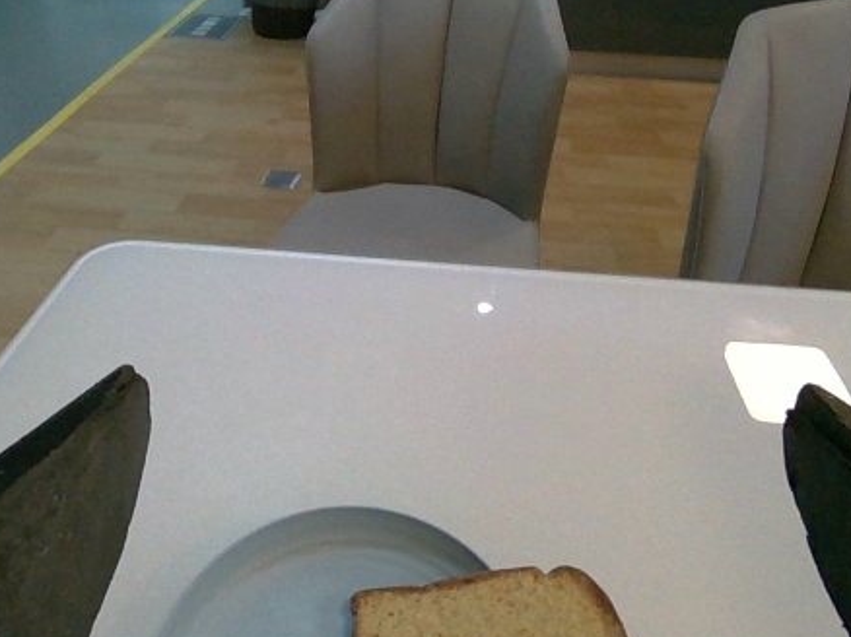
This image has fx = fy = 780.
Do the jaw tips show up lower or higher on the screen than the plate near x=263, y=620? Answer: higher
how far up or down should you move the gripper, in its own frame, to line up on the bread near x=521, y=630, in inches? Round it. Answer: down by 12 inches
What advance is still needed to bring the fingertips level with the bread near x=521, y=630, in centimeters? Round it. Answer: 17 centimeters
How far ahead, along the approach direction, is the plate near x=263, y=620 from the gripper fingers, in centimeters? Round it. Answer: 20 centimeters
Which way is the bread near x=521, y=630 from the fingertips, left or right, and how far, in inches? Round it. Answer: right by 2 inches
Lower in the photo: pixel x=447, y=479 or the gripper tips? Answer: pixel x=447, y=479
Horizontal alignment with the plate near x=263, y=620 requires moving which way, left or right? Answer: left
